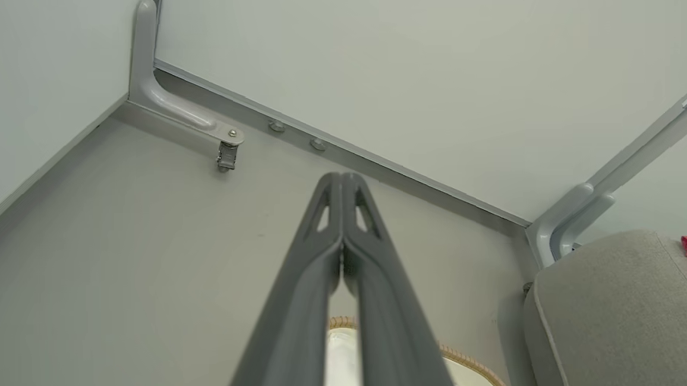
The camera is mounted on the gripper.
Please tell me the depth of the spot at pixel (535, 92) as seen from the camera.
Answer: That's 69.2 cm.
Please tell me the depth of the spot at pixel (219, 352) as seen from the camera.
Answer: That's 43.1 cm.
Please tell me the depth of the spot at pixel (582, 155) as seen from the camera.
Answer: That's 77.1 cm.
